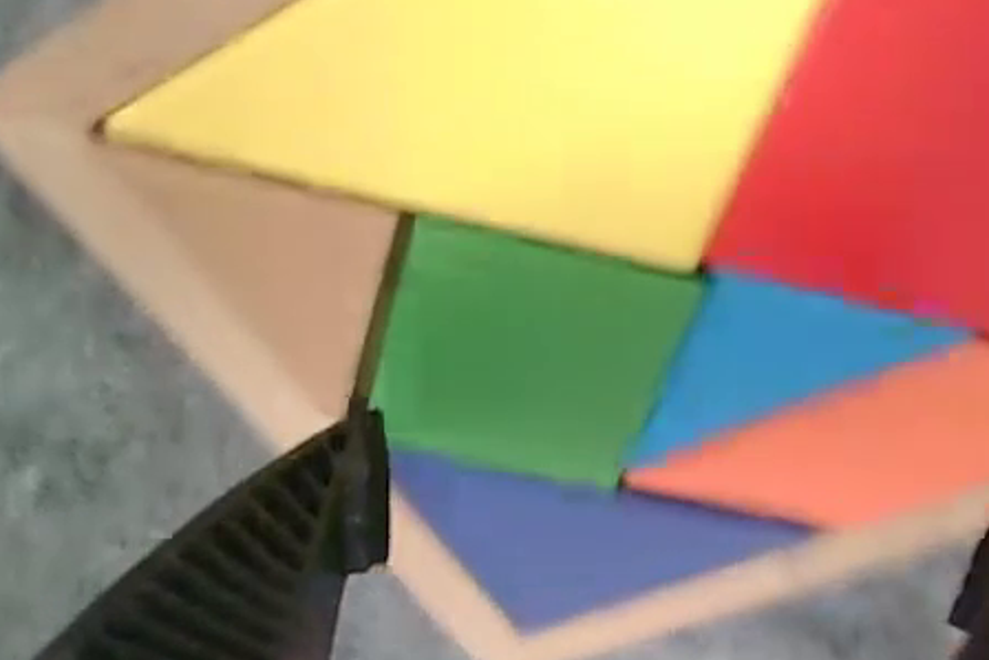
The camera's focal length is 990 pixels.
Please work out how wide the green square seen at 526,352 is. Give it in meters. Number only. 0.036
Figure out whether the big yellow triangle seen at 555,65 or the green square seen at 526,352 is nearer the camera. big yellow triangle
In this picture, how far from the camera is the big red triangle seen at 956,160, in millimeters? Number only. 111
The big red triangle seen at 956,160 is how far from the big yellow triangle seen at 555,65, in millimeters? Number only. 46
